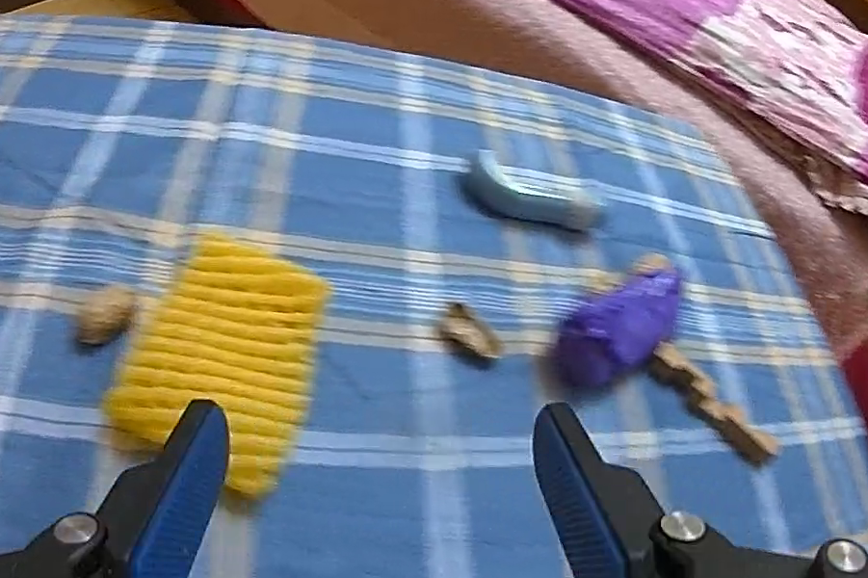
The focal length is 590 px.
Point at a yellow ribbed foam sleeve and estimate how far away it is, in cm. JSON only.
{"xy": [222, 344], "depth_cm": 18.1}
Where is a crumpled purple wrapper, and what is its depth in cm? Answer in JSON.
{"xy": [618, 326], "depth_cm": 21.3}
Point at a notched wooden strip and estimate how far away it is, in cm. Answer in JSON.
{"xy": [713, 407], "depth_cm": 22.8}
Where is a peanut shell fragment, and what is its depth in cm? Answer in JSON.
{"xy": [467, 333], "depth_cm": 22.3}
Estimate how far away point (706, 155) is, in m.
0.390
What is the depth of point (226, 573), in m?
0.150
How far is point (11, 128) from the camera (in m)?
0.238
